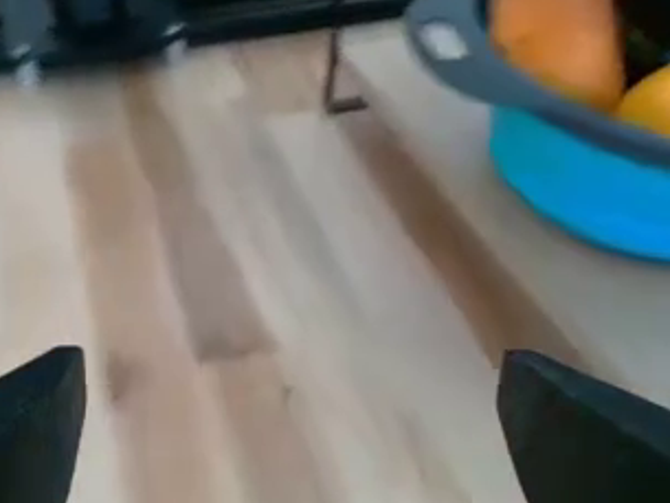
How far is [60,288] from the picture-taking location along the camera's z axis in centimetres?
34.5

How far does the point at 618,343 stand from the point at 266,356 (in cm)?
14.6

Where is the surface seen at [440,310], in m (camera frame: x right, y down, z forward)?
(0.050, 0.029, 0.363)

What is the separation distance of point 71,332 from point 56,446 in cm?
25.4

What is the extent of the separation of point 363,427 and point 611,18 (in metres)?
0.198

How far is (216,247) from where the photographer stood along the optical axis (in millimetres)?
379

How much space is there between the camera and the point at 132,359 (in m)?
0.320

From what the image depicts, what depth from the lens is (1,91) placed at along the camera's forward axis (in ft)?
1.532

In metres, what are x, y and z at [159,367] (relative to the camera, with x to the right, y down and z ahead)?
(-0.081, 0.053, 0.318)

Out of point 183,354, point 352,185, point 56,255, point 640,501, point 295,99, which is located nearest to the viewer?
point 640,501

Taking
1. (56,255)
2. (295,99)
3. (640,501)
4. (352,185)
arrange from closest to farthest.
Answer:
(640,501), (56,255), (352,185), (295,99)

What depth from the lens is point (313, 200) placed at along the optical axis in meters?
0.414

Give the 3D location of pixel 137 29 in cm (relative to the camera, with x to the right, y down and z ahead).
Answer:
(-14.1, -15.8, 49.4)

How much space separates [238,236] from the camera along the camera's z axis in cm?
38.7

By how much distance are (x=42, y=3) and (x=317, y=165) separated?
242mm

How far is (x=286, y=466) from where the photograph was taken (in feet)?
0.953

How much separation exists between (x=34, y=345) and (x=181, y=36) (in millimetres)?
275

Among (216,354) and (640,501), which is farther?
(216,354)

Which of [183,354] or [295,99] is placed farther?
[295,99]

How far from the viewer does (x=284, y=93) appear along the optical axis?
49.3 cm

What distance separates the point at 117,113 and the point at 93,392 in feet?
0.726

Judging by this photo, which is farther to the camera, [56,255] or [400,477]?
[56,255]

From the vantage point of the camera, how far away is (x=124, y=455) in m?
0.285
